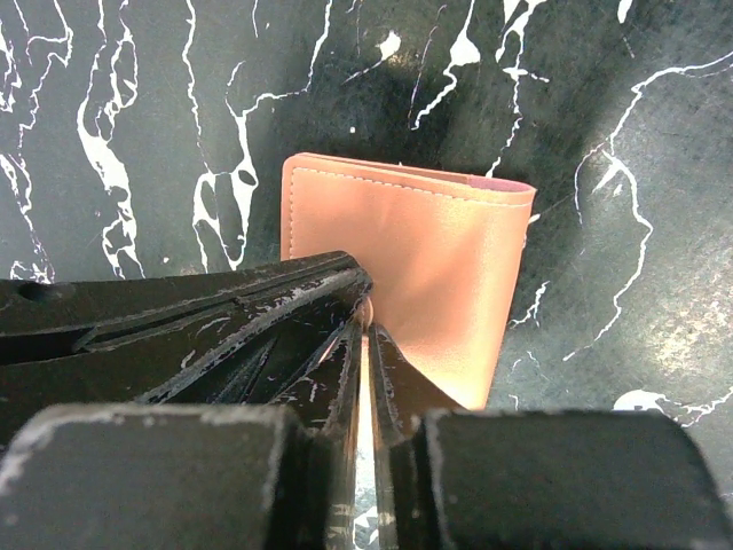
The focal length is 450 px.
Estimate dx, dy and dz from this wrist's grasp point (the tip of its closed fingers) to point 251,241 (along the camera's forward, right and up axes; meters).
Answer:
(0.020, -0.043, 0.034)

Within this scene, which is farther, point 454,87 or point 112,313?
point 454,87

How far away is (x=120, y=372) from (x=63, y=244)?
0.511 ft

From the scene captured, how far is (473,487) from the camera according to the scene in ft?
0.118

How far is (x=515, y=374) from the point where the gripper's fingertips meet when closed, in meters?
0.055

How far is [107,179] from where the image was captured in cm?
17.8

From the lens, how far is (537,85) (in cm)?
11.9

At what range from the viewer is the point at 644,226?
0.410 feet

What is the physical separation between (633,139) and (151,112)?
0.156 m

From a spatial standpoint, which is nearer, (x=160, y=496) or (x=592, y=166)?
(x=160, y=496)

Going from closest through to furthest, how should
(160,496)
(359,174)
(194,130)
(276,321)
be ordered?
(160,496) → (276,321) → (359,174) → (194,130)

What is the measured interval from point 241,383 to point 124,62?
12.3 centimetres

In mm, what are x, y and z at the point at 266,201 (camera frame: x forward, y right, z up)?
(160, -37, 28)

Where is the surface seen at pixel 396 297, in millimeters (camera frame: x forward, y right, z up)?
(140, 8, -5)

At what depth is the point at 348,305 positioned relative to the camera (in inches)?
5.31

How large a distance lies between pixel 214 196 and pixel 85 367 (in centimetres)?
9.7

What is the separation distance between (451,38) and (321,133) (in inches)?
1.88

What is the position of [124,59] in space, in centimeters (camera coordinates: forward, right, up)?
(15.4, -8.6, 7.7)

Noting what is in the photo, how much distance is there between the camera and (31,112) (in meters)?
0.176

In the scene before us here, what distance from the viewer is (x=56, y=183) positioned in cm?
18.8

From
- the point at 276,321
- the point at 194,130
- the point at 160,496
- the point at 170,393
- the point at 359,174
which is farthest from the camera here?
the point at 194,130

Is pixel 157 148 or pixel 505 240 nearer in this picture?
pixel 505 240

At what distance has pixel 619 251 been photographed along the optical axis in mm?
130

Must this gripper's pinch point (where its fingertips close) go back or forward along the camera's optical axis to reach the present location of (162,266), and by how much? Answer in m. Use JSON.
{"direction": "forward", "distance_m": 0.039}

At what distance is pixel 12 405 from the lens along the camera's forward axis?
6.8 cm

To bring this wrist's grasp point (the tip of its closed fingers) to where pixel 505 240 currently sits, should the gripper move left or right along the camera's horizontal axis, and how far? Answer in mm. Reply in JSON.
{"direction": "right", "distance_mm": 40}

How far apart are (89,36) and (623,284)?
19.5 centimetres
